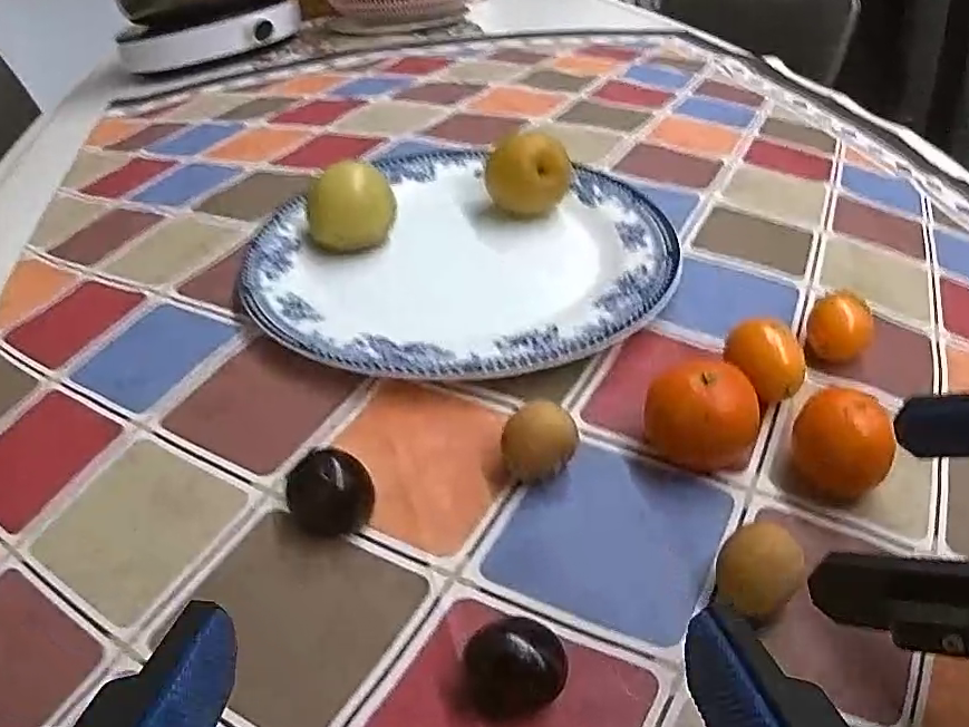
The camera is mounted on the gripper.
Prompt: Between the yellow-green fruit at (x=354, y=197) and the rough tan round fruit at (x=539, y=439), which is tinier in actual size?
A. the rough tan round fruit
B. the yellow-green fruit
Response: A. the rough tan round fruit

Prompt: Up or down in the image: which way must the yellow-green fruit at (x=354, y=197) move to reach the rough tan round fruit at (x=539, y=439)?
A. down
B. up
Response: A. down

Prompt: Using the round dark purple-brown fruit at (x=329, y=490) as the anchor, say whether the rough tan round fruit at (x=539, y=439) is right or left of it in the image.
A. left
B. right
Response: B. right

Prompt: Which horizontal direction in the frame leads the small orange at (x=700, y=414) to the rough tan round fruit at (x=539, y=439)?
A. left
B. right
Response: A. left

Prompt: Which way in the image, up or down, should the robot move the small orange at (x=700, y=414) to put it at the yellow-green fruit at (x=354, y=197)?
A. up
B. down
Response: A. up

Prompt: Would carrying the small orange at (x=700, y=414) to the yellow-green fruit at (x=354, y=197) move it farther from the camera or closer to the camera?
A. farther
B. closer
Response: A. farther

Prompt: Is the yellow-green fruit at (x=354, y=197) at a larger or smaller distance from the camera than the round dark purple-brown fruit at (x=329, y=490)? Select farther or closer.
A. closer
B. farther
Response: B. farther

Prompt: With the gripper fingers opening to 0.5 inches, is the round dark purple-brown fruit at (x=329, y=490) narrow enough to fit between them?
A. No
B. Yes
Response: A. No

